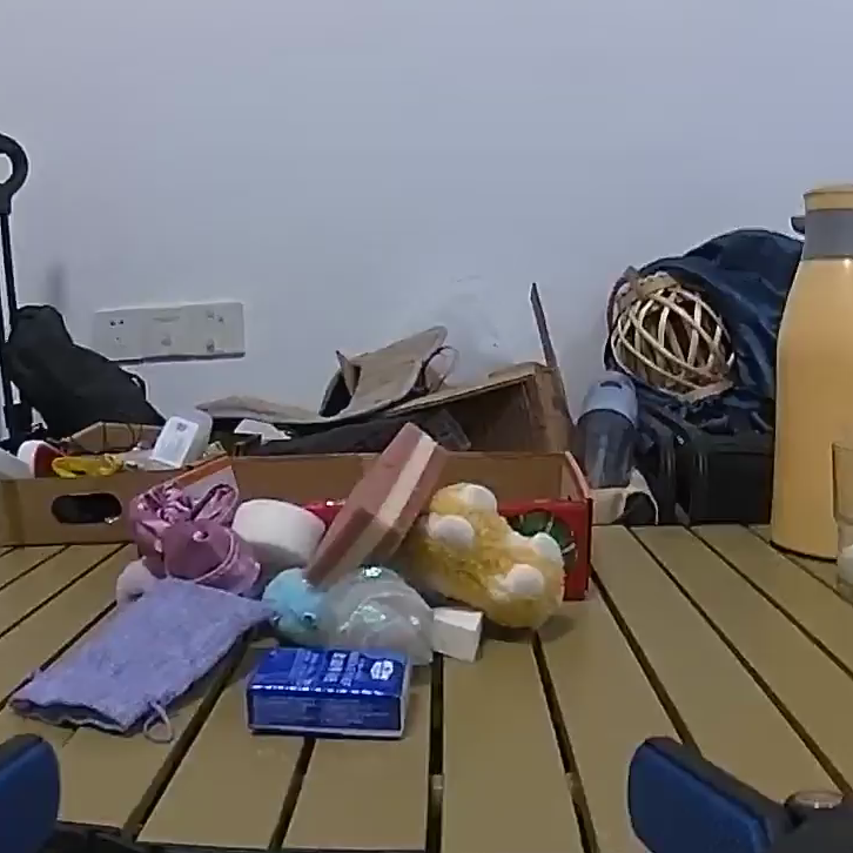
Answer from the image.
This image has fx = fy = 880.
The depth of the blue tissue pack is 40.4 centimeters.
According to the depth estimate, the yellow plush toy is 49.4 centimeters from the camera.
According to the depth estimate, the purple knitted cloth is 46.2 centimeters from the camera.
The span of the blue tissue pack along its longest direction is 7.4 centimeters.
